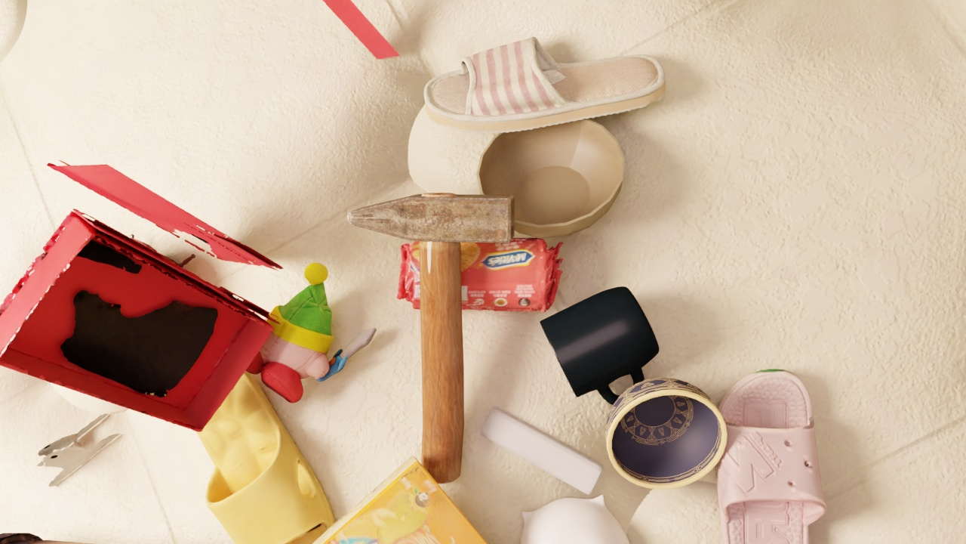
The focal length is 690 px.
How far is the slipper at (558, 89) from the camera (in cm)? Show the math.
Edges: (423, 108), (660, 65)
Physical size parallel to the image plane ~ 26.1 cm
Size in pixels = sqrt((660 - 423)**2 + (108 - 65)**2) = 241 px
Depth = focal length * physical size / size in pixels = 690 * 26.1 / 241 = 74.7 cm
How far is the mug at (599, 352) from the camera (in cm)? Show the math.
Edges: (568, 307), (614, 402)
Physical size parallel to the image plane ~ 10.7 cm
Size in pixels = sqrt((614 - 568)**2 + (402 - 307)**2) = 106 px
Depth = focal length * physical size / size in pixels = 690 * 10.7 / 106 = 69.7 cm
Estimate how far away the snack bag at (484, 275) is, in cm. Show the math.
Edges: (400, 270), (561, 274)
Physical size parallel to the image plane ~ 17.1 cm
Size in pixels = sqrt((561 - 400)**2 + (274 - 270)**2) = 161 px
Depth = focal length * physical size / size in pixels = 690 * 17.1 / 161 = 73.3 cm
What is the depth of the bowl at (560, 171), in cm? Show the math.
Edges: (478, 176), (624, 176)
Physical size parallel to the image plane ~ 15.4 cm
Size in pixels = 624 - 478 = 146 px
Depth = focal length * physical size / size in pixels = 690 * 15.4 / 146 = 72.8 cm
